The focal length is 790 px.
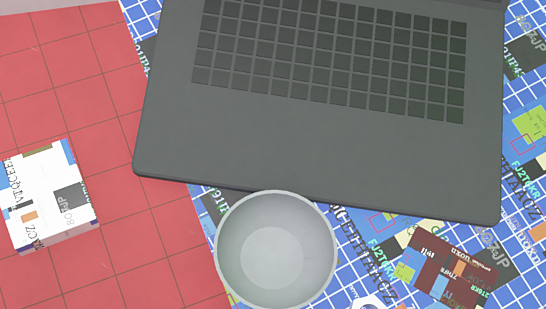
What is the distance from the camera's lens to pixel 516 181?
0.76m

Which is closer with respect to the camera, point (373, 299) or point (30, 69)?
point (373, 299)

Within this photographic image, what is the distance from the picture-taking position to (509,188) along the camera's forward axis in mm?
751

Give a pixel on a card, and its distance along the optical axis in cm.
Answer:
(445,271), 71.6 cm

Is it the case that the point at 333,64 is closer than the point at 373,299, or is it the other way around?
the point at 373,299

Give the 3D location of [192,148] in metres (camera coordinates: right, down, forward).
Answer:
(-0.073, -0.006, 0.718)

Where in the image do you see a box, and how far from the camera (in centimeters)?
(44, 197), 67.1 centimeters

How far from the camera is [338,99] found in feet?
2.46

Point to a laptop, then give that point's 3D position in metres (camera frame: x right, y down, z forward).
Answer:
(332,102), at (0.057, -0.049, 0.748)

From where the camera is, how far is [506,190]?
2.463ft

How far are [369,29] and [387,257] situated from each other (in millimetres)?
227

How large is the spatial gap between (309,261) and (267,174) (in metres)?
0.09

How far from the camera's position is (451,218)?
723mm

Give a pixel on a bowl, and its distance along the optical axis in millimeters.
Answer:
(275, 250), 703 millimeters

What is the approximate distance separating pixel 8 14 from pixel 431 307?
0.48m

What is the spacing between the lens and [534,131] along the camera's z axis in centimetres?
77.5

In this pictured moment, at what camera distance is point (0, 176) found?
26.51 inches

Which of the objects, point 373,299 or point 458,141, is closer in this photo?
point 373,299

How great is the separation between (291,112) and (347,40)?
96 mm

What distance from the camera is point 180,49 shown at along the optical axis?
751 mm

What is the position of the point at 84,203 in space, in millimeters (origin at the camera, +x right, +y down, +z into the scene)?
(-162, 42, 673)
